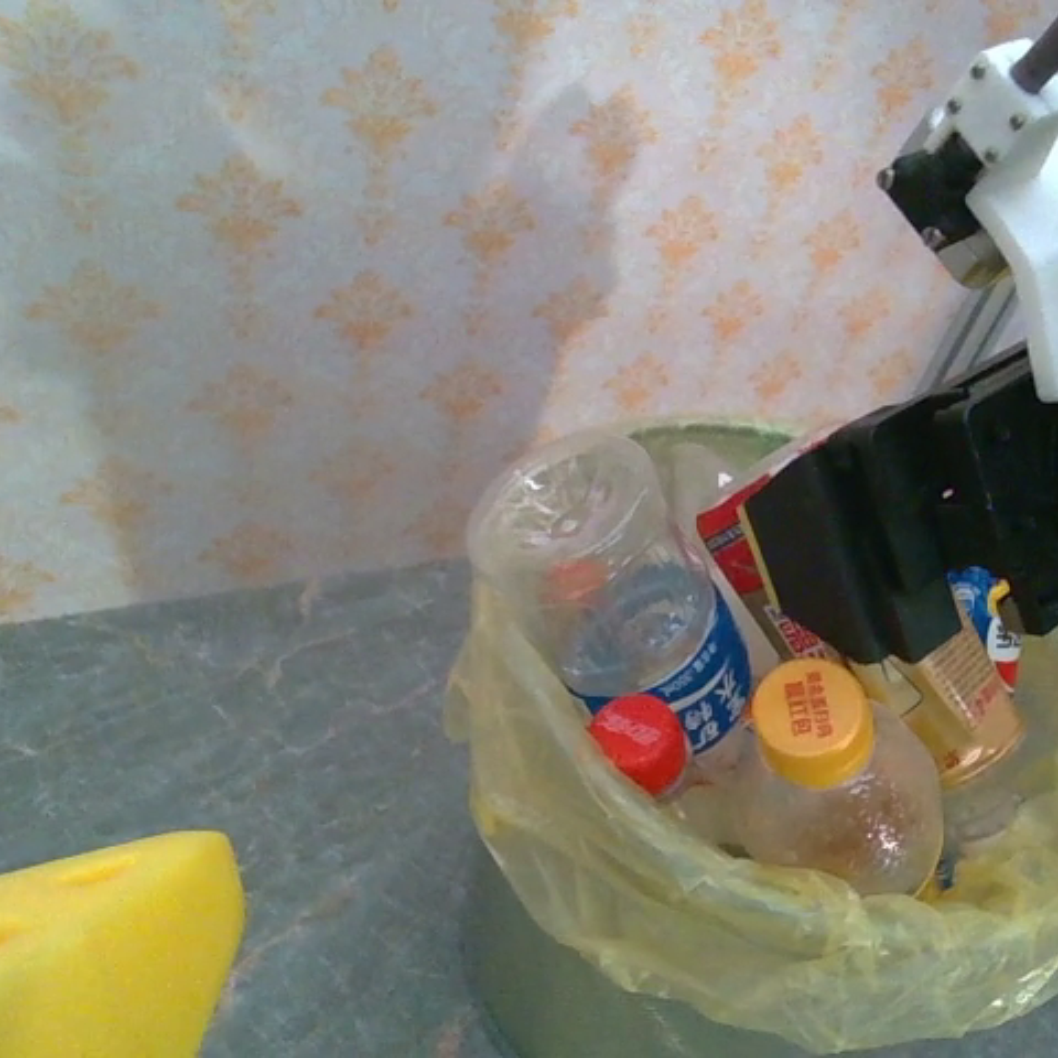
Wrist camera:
Would a 2 cm slot accommodate the red cap @ (640, 743) widthwise? True or false?

false

Can you tell me whether the bag @ (618, 893) or the yellow-capped bottle @ (816, 759) is closer to the camera?

yellow-capped bottle

What's the length of the vector from the yellow-capped bottle @ (816, 759) to the blue-labelled bottle @ (640, 631) in cm?

8.7

What's the distance between the red cap @ (640, 743) and the bag @ (618, 893) in cm?

4.9

